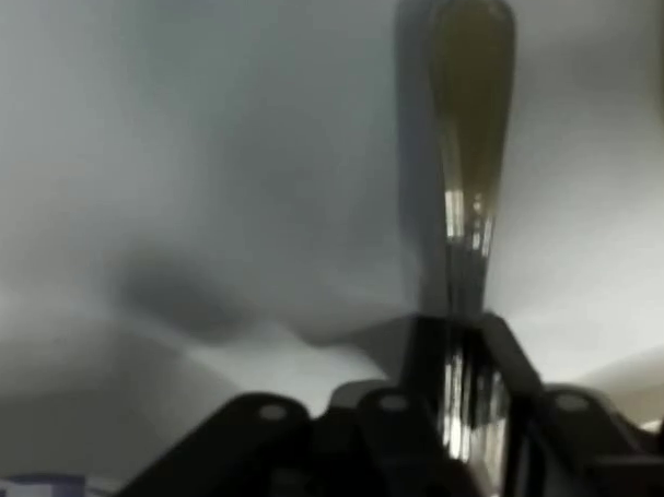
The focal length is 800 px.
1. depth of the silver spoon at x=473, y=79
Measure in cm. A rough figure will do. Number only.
15
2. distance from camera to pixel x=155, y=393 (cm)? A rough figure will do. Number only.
17
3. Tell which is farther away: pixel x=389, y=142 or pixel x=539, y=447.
pixel x=389, y=142
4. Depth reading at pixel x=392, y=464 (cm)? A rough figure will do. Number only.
11
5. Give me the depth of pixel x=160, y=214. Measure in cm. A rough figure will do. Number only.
16
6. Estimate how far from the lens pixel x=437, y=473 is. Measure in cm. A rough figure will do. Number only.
10
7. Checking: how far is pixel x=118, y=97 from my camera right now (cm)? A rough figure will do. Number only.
15
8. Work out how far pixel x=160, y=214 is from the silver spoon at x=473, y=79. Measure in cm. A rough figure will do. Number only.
7
